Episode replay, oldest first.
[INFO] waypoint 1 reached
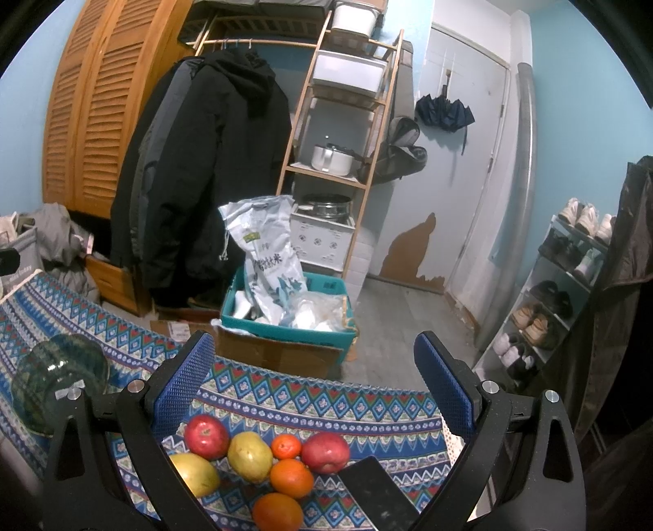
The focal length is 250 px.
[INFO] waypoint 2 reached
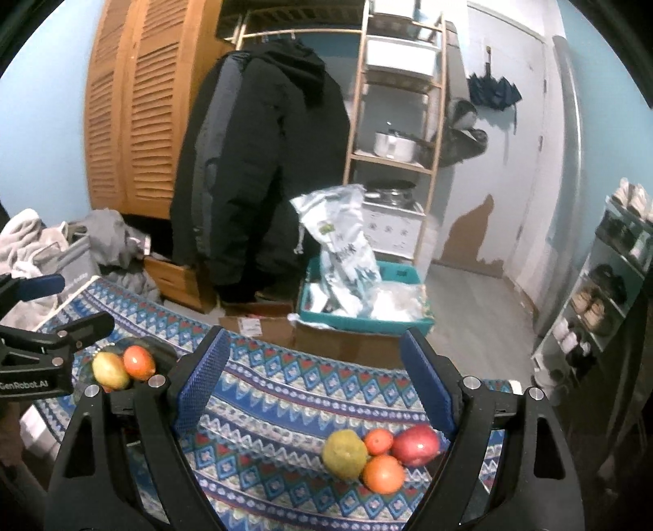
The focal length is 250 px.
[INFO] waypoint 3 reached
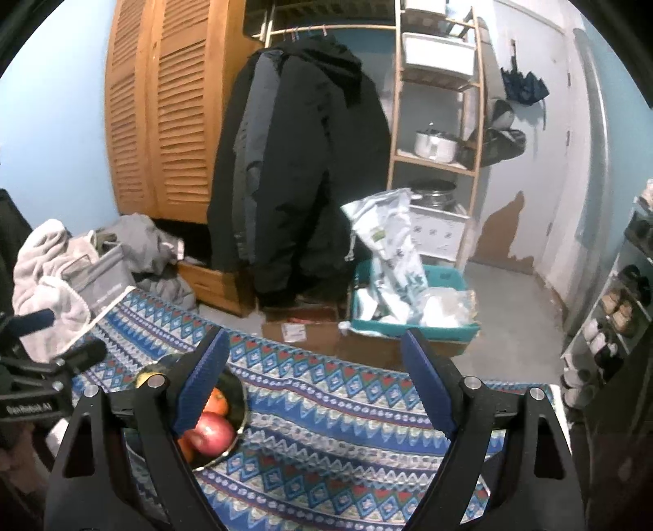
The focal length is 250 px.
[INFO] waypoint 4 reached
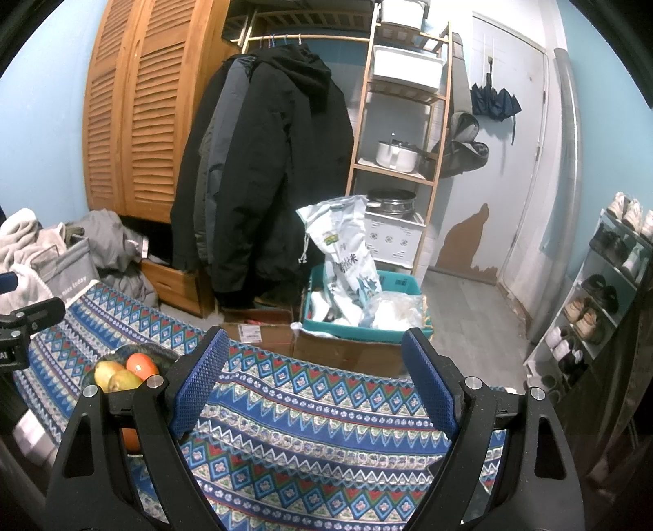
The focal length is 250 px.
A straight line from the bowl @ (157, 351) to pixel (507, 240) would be two hundred six centimetres long.
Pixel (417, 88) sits sixty-four centimetres from the camera.
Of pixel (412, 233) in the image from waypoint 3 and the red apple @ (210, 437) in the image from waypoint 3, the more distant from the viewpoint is pixel (412, 233) in the image from waypoint 3.
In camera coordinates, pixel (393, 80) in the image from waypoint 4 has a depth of sixty-one centimetres.
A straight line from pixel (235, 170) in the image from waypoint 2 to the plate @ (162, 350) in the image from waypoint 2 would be forty-six centimetres long.
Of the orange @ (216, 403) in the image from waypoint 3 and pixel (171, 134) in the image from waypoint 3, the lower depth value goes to the orange @ (216, 403) in the image from waypoint 3.
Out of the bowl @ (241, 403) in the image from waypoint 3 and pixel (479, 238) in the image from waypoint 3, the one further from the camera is pixel (479, 238) in the image from waypoint 3.
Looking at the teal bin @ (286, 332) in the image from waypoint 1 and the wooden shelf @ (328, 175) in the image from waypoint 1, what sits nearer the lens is the teal bin.
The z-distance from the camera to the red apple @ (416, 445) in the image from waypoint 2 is twenty-six centimetres.
